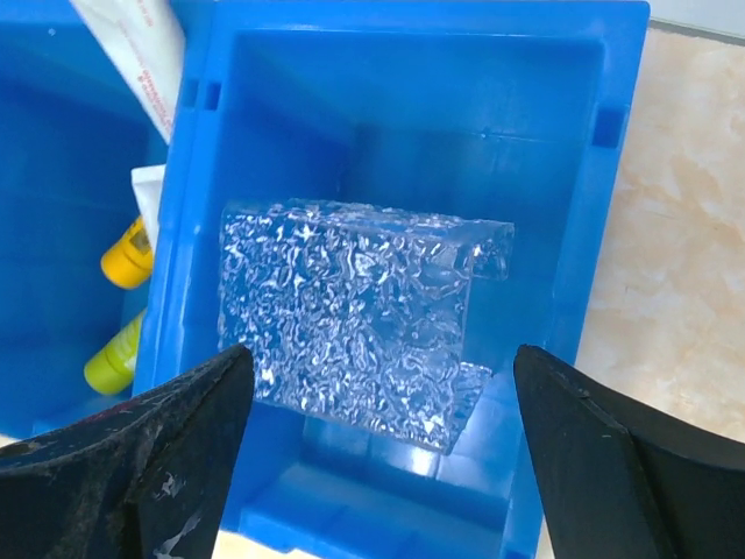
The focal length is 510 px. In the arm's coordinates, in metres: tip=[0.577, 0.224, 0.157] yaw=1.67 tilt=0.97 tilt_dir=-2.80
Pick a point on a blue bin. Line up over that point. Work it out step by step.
Blue bin: pixel (421, 107)
Spot straight below the gripper: (412, 346)
Error right in the image ≈ -0.012 m
Error up in the image ≈ 0.108 m
Image right, in the arm's axes = (cos(yaw), sin(yaw)) = (cos(1.67), sin(1.67)) = (-0.099, 0.995)
Image up, in the arm's axes = (-sin(yaw), cos(yaw)) = (-0.995, -0.099)
Move = error right * image right + error up * image up = -0.012 * (-0.099, 0.995) + 0.108 * (-0.995, -0.099) = (-0.106, -0.023) m
Target = tip + move = (0.577, 0.224) + (-0.106, -0.023) = (0.471, 0.201) m
Distance to move = sqrt((-0.106)^2 + (-0.023)^2) = 0.108 m
Lined up already (within 0.02 m)? 0.108 >= 0.02, so no
